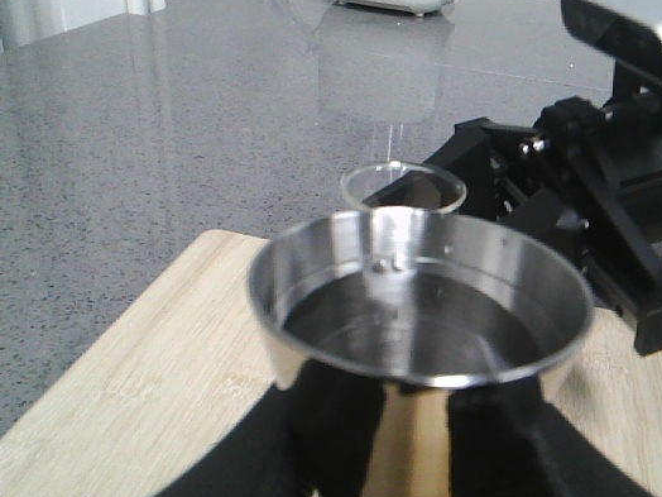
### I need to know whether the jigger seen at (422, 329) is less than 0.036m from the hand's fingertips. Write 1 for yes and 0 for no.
1

